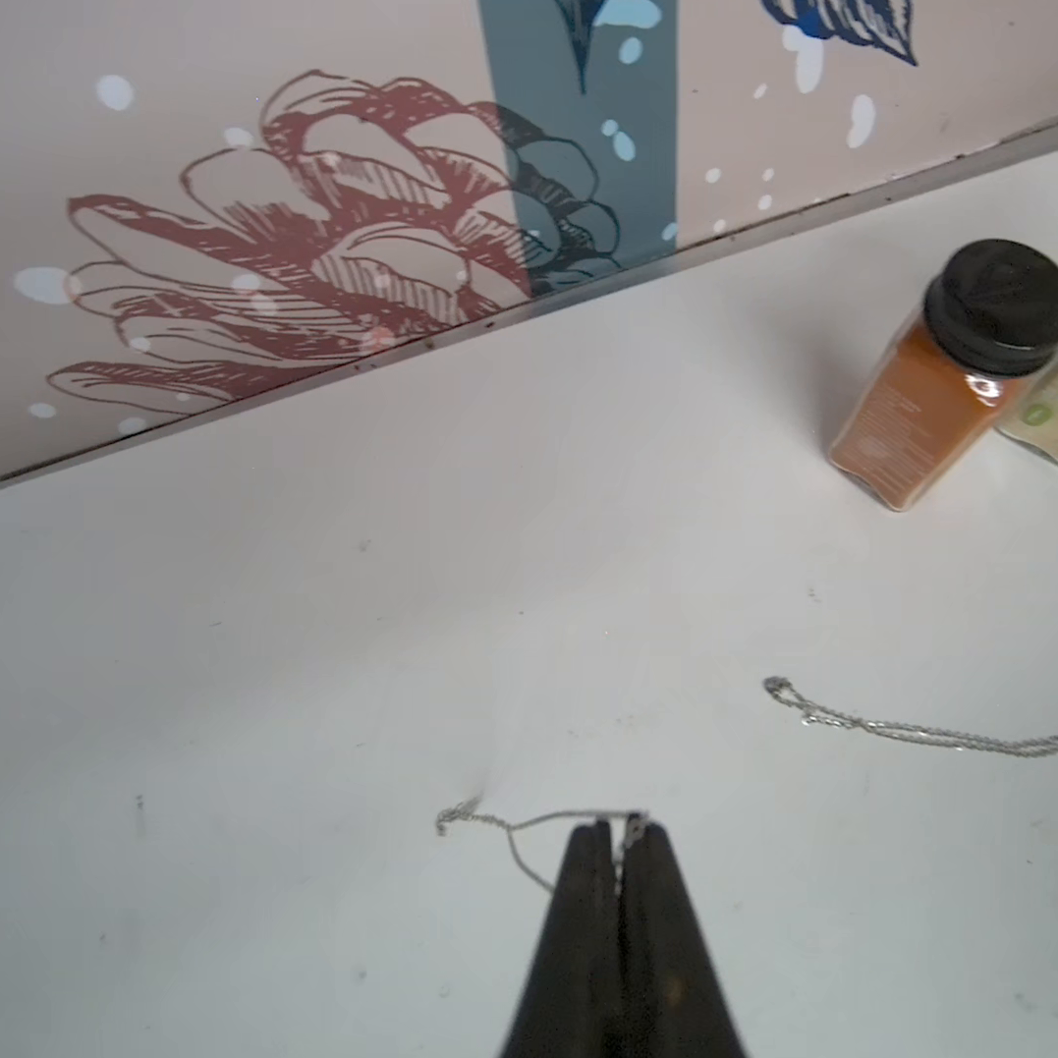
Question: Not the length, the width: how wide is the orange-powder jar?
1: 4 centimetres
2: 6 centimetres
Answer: 1: 4 centimetres

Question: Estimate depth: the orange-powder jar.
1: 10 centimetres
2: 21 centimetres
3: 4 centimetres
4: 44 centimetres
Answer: 2: 21 centimetres

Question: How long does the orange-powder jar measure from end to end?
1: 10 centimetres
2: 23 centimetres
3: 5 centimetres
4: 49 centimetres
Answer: 1: 10 centimetres

